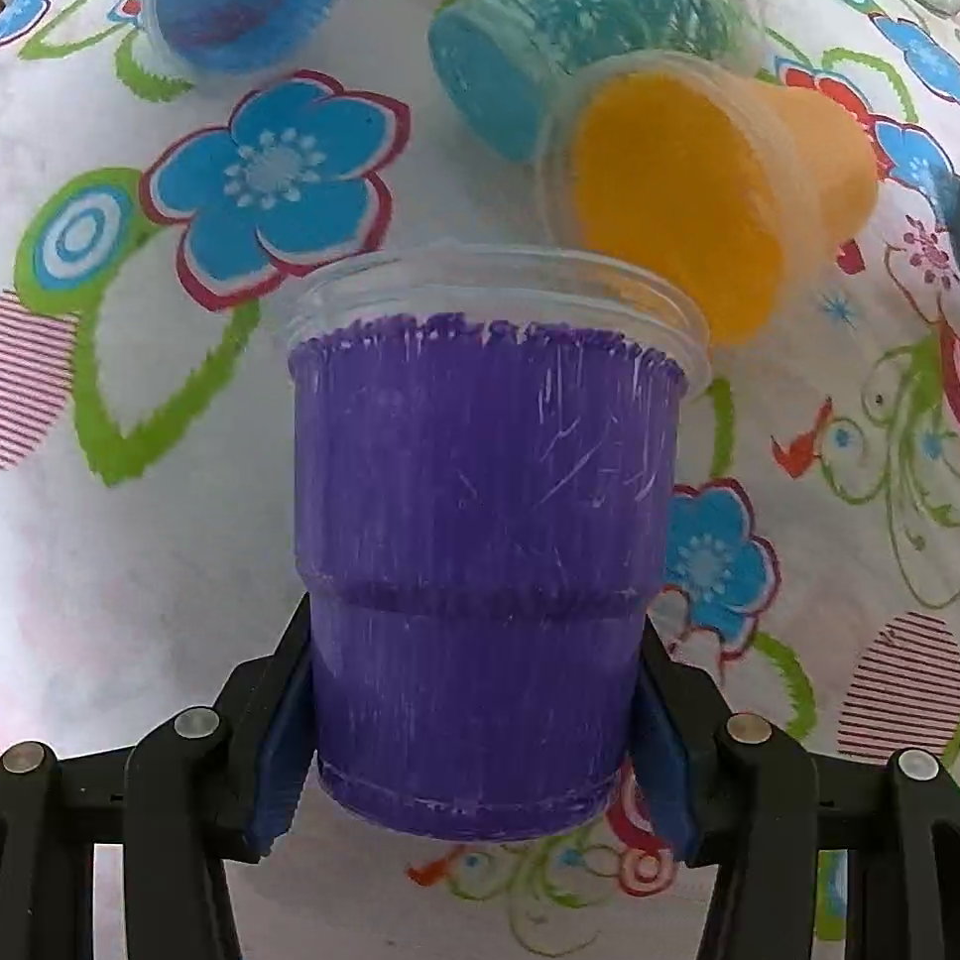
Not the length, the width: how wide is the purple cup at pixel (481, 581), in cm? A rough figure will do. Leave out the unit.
5

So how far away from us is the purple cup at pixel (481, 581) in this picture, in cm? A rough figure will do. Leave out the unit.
7

